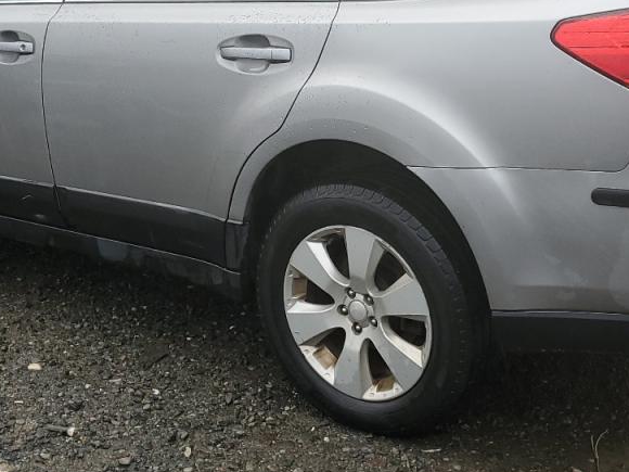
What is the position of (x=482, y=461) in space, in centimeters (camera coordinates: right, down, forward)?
(50, 67, 328)

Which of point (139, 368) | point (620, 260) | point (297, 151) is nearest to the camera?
point (620, 260)

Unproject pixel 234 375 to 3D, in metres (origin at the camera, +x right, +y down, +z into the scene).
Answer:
(-0.28, 0.49, 3.88)

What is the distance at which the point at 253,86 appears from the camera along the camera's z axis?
3344 millimetres

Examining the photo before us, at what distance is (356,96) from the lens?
10.1ft

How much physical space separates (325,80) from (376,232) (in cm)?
47

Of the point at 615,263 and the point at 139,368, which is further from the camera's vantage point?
the point at 139,368

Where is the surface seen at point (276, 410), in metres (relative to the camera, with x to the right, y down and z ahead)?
(-0.12, 0.57, 3.63)

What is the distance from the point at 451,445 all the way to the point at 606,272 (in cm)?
84

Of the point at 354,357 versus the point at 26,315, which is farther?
the point at 26,315

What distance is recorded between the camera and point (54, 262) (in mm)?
5075

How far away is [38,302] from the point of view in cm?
459

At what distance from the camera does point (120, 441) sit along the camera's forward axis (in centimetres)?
344

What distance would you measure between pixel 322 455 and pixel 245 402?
444 mm

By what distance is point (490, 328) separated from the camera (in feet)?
10.2

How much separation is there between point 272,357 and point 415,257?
1.11 meters

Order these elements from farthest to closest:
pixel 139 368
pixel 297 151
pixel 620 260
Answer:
pixel 139 368, pixel 297 151, pixel 620 260

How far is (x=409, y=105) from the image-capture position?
2.99m

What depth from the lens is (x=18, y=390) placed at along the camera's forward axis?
3.81 m

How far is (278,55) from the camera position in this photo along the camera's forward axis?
3283 mm

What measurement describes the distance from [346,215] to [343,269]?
0.20m

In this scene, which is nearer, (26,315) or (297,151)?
(297,151)

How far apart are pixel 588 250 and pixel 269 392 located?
136cm
